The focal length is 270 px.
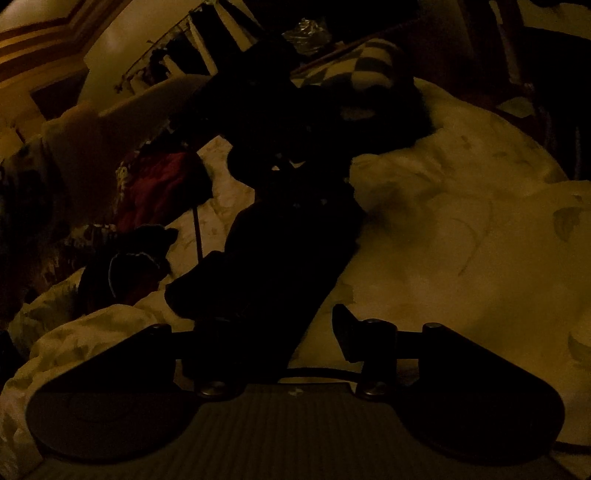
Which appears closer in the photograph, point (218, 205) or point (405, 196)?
point (405, 196)

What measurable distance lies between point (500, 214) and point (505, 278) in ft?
0.210

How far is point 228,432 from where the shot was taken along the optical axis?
0.042m

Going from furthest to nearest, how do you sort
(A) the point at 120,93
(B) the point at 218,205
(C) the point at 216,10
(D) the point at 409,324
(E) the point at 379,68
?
(A) the point at 120,93 > (C) the point at 216,10 > (B) the point at 218,205 > (E) the point at 379,68 > (D) the point at 409,324

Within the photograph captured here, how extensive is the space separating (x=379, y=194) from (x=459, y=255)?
0.429ft

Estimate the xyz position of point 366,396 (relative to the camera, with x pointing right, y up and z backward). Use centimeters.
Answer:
(1.6, -3.5, -5.5)

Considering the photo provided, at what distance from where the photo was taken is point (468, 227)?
0.181m

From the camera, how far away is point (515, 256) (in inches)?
5.29

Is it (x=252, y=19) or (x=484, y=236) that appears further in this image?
(x=252, y=19)

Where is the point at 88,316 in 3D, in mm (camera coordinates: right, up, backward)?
(-338, -123, -349)

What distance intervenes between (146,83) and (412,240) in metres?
2.469

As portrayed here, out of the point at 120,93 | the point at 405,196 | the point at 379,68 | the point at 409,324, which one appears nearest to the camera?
the point at 409,324

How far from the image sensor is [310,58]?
1555 millimetres

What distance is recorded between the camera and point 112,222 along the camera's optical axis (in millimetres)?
660

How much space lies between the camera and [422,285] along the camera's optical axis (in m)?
0.169

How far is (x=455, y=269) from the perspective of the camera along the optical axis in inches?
6.31

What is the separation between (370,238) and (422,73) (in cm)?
193.9

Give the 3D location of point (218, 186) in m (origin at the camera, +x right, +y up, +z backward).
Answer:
(-0.193, 0.139, -0.675)

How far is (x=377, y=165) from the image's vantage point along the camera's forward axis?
1.072 ft

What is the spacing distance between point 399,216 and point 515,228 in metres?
0.111

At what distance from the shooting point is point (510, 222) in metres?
0.154

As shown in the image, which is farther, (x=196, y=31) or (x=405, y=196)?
(x=196, y=31)

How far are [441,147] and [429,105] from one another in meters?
0.131
